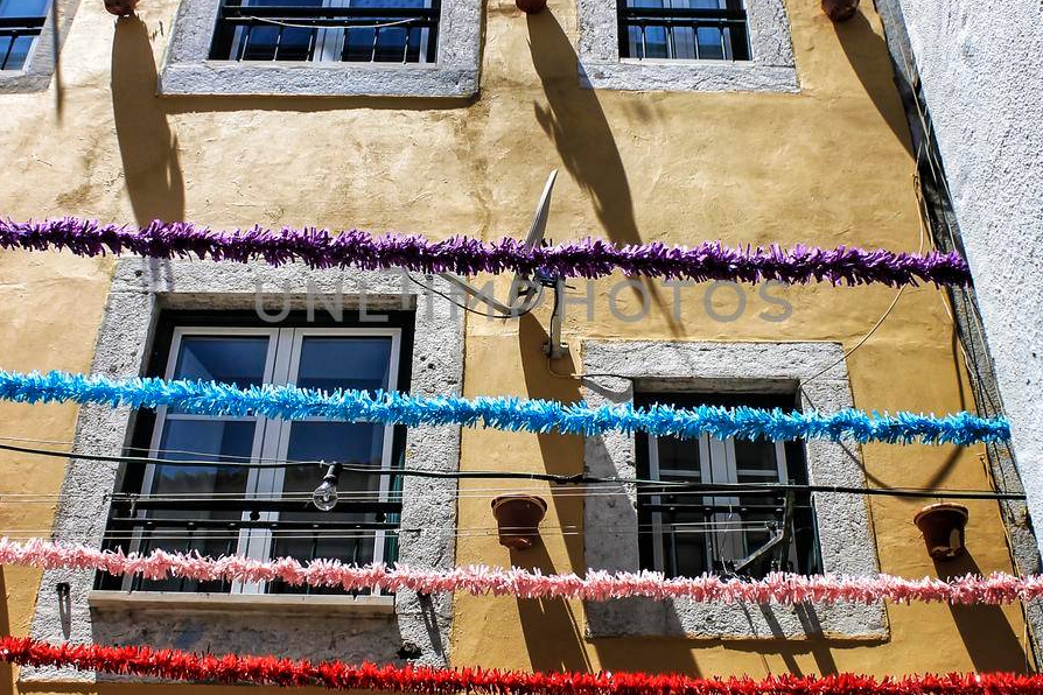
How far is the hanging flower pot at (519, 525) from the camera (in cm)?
588.3
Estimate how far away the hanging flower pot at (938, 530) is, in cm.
587.1
